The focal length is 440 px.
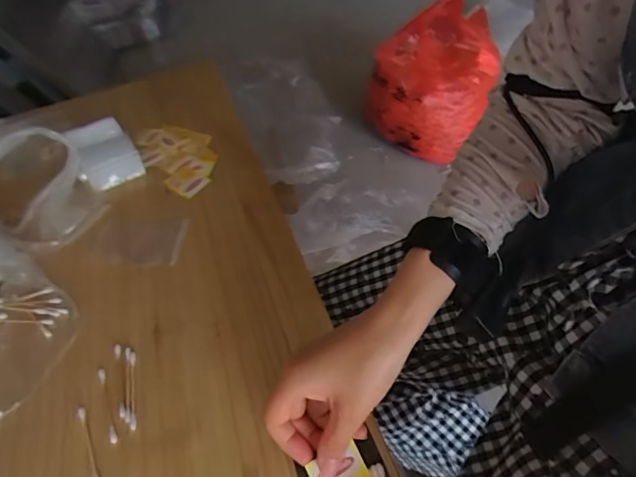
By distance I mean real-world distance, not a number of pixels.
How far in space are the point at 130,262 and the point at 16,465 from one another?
0.21 meters

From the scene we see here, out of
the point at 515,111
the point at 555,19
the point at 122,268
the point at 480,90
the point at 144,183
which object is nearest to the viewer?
the point at 555,19

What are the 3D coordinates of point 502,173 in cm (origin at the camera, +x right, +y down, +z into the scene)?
(13.1, -4.6, 31.4)

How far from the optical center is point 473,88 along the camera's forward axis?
1.24 metres

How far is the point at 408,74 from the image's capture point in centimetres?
124.4

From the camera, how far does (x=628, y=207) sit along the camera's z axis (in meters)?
0.31

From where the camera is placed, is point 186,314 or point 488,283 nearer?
point 488,283

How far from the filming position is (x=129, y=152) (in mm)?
602

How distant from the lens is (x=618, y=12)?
0.26m

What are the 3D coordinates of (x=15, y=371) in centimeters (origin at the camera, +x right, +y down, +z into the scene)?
(-28.4, 12.5, 42.1)

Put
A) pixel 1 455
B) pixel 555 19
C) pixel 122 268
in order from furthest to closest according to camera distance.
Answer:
pixel 122 268, pixel 1 455, pixel 555 19

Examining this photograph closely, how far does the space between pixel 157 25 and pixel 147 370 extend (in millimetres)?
2547

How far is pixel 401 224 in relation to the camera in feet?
3.52

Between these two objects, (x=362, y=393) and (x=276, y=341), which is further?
(x=276, y=341)

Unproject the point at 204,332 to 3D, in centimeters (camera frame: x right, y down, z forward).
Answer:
(-10.7, 8.9, 42.0)

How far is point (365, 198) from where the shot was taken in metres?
1.03

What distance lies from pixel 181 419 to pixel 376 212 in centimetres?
77.6

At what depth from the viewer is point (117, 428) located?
36.8 centimetres

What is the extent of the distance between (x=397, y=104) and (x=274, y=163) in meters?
0.39

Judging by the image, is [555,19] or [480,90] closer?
[555,19]

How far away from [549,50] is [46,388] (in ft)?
1.58

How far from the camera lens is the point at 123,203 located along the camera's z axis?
560 millimetres

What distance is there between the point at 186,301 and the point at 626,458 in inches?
14.98
